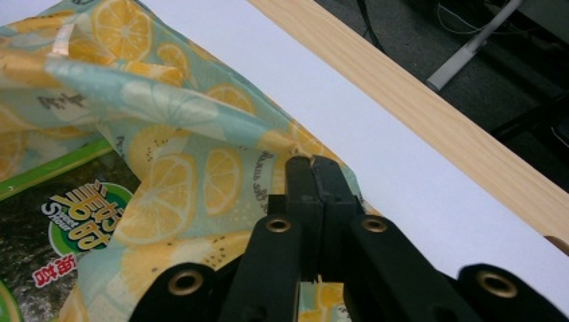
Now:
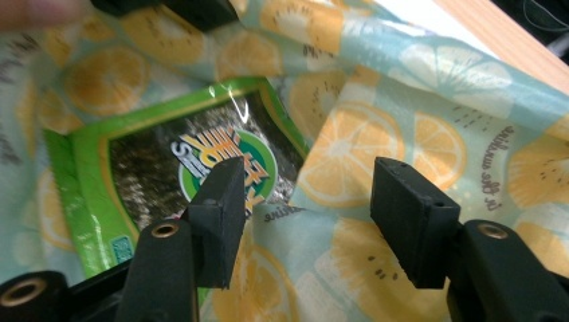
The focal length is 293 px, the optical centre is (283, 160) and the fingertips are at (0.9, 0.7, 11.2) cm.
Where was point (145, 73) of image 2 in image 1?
[22, 142]
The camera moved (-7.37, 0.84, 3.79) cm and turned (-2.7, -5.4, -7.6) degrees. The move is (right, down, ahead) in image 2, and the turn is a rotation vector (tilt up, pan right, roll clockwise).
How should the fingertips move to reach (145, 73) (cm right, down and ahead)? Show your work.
Same point in image 1: (22, 142)
Lens distortion: small
Corrected for the turn = (22, 142) rotated by (2.7, 5.4, 7.6) degrees = (71, 100)
Shift in x = 71 − 145 = -74 px
Pixels from centre = 71 − 283 = -212 px
Depth = (focal length × move right − pixels from centre × move ahead) / shift = (293 × (-7.37) − (-212) × 3.79) / (-74) = (-2159.41 − (-803.48)) / (-74) = -1355.93 / (-74) = 18.3 cm
Right of the camera = (x − centre x) × depth / focal length = (145 − 283) × 18.3 / 293 = -8.6 cm
Down from the camera = (y − centre y) × depth / focal length = (73 − 160) × 18.3 / 293 = -5.4 cm
Offset = (right, down, depth) − fingertips = (-8.6, -5.4, 18.3) − (0.9, 0.7, 11.2) = (-9.5, -6.1, 7.1) cm
Between the fingers? no
